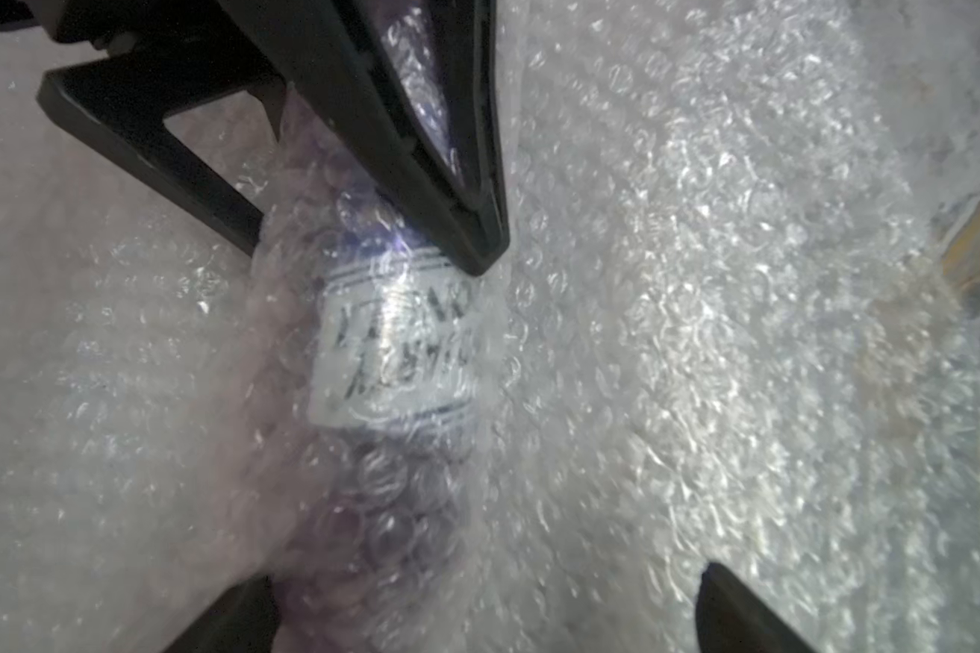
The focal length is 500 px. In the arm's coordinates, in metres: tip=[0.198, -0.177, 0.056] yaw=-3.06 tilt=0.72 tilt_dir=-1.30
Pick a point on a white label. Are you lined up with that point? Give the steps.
White label: at (398, 322)
Spot straight below the gripper: (509, 541)
Gap right in the image ≈ -0.015 m
Gap up in the image ≈ 0.046 m
Image right, in the arm's axes = (cos(yaw), sin(yaw)) = (cos(-3.06), sin(-3.06)) = (-0.997, -0.082)
Image up, in the arm's axes = (-sin(yaw), cos(yaw)) = (0.082, -0.997)
Move = gap right × image right + gap up × image up = -0.015 × (-0.997, -0.082) + 0.046 × (0.082, -0.997) = (0.019, -0.045) m
Target = tip + move = (0.198, -0.177) + (0.019, -0.045) = (0.217, -0.222) m
Distance to move = √(0.019² + (-0.045)²) = 0.049 m
Lined up (within 0.02 m)? 0.049 ≥ 0.02, so no
